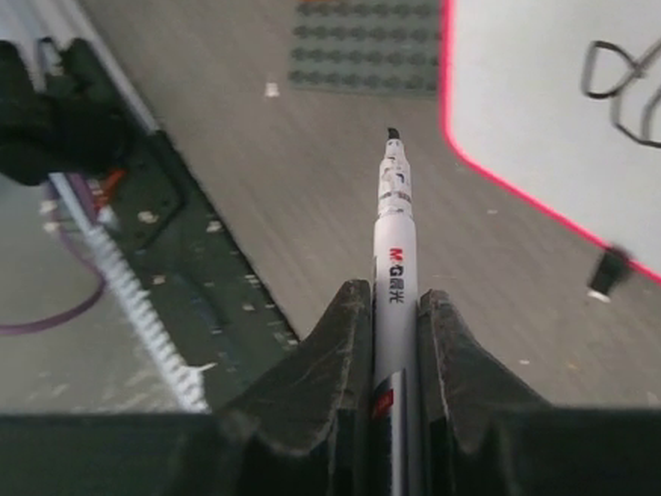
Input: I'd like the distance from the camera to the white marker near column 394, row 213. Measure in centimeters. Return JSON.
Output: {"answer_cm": 15.7}
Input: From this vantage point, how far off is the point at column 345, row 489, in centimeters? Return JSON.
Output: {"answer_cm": 8.4}
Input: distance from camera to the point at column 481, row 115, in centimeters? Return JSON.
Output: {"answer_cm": 34.1}
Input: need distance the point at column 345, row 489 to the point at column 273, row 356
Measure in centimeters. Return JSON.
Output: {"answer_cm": 42.9}
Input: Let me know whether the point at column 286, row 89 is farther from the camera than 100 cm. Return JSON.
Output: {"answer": false}
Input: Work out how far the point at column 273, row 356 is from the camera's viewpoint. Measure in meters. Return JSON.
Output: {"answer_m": 0.508}
